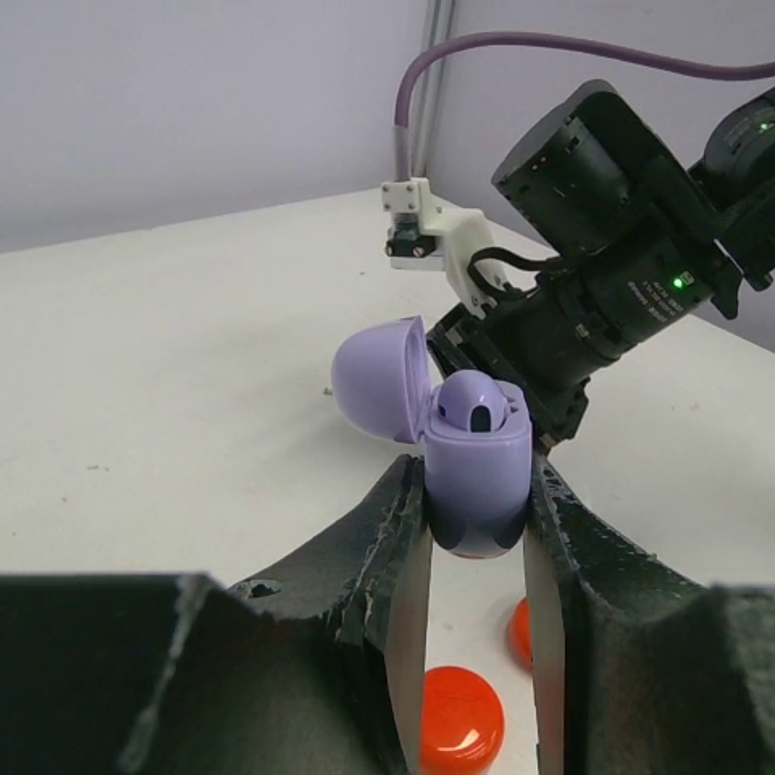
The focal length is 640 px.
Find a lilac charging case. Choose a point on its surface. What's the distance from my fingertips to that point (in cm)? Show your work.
Where the fingertips would meet: at (479, 470), depth ≈ 14.9 cm
Lilac charging case: at (472, 423), depth ≈ 11.5 cm
Forward = object depth - fingertip depth = 11.5 - 14.9 = -3.4 cm
Right of the fingertips ≈ -0.1 cm
Down from the fingertips ≈ -1.3 cm
Straight-line distance = √(forward² + right² + down²) = √((-3.4)² + (-0.1)² + (-1.3)²) = 3.6 cm
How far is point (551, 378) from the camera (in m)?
0.349
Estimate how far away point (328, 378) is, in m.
0.498
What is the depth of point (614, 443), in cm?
50.8
